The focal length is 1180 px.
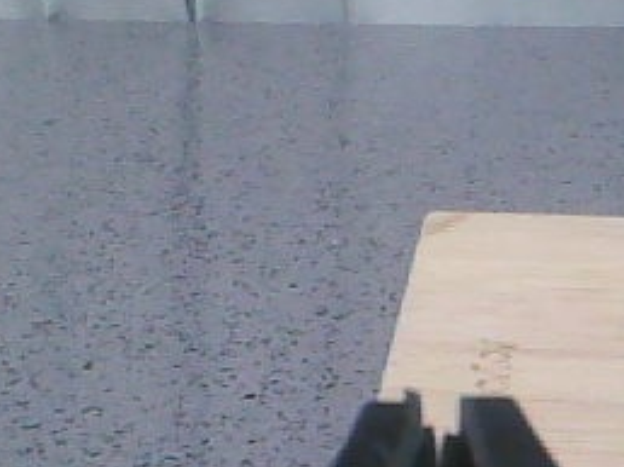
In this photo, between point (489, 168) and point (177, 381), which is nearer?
point (177, 381)

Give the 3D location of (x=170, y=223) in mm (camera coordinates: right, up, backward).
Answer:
(-49, 4, -426)

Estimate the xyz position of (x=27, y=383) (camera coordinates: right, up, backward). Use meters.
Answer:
(-0.074, -0.040, -0.326)

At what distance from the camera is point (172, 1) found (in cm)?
70.9

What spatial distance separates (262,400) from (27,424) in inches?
2.27

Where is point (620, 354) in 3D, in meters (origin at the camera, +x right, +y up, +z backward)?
(0.077, -0.030, -0.291)

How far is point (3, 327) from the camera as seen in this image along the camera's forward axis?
357mm

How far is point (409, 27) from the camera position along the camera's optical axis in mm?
686

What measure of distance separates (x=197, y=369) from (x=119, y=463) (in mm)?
45

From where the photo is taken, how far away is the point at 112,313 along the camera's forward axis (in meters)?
0.36

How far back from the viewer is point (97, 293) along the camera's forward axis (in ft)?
1.23

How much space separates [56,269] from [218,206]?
0.226 feet

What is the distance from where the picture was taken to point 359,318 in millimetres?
350

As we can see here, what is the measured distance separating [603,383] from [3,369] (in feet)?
0.53

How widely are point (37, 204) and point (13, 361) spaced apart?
122mm

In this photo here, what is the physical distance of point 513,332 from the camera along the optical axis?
303 millimetres

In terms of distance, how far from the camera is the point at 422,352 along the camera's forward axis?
0.30 metres

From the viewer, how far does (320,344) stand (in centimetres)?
33.6

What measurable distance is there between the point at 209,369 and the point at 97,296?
63 mm
